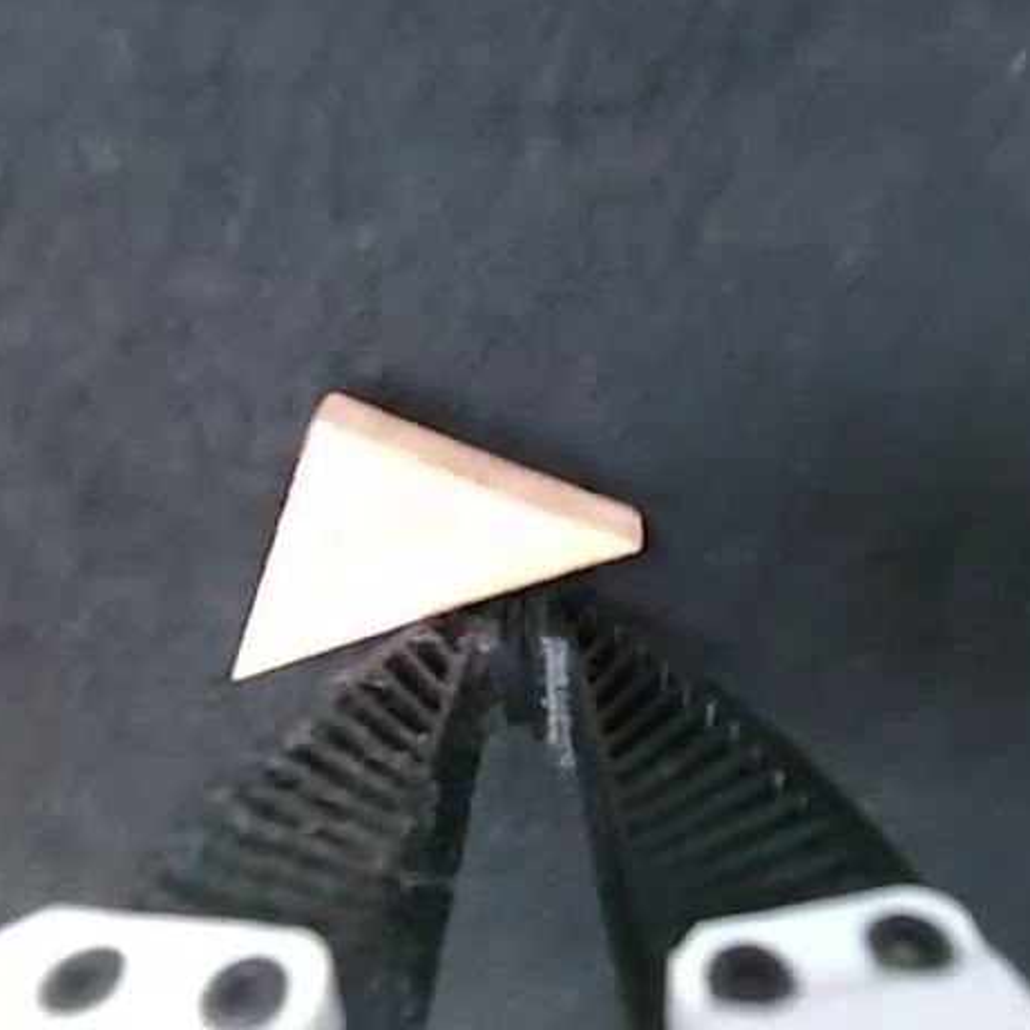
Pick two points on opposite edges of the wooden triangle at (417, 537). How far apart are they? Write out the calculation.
Physical size ≈ 2.4 cm
Endpoints: (376, 407), (441, 611)
Apparent size = sqrt((441 - 376)^2 + (611 - 407)^2) = 214 px
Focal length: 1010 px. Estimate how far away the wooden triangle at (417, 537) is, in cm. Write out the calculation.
Distance from the camera = focal length * physical size / apparent size = 1010 * 2.4 / 214 = 11.3 cm
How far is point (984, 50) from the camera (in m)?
0.088
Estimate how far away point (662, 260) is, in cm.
9.7
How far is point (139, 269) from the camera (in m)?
0.099
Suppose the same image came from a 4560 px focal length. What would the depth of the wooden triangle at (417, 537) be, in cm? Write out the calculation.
Distance from the camera = focal length * physical size / apparent size = 4560 * 2.4 / 214 = 51.1 cm
